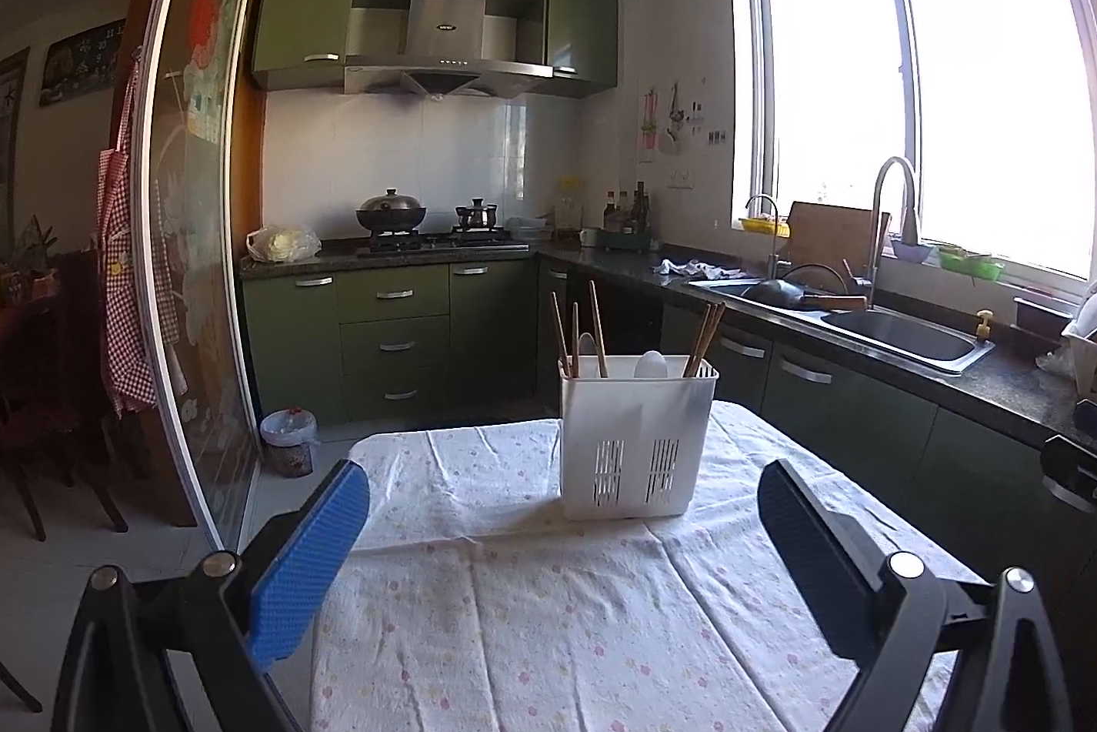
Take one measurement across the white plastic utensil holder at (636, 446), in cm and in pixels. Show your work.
Physical size ≈ 13.5 cm
Edge pixels: (561, 437), (704, 437)
Apparent size = 704 − 561 = 143 px
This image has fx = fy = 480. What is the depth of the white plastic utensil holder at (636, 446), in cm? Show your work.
Distance from the camera = focal length × physical size ÷ apparent size = 480 × 13.5 ÷ 143 = 45.3 cm
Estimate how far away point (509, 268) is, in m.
2.009
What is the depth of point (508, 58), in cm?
223.8
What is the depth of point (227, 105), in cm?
125.0
